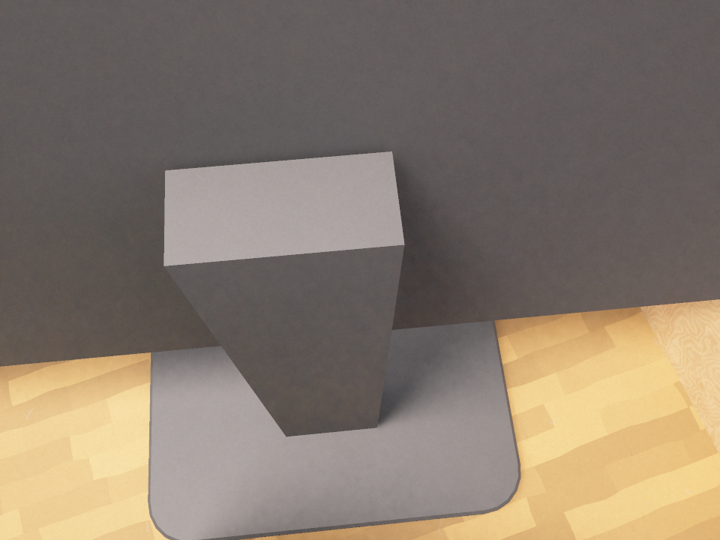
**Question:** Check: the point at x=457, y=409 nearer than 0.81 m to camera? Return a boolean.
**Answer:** true

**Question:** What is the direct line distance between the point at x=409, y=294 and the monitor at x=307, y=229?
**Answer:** 0.116 m

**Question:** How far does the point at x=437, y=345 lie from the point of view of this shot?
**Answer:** 0.424 m

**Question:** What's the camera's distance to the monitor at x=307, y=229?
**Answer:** 0.156 m

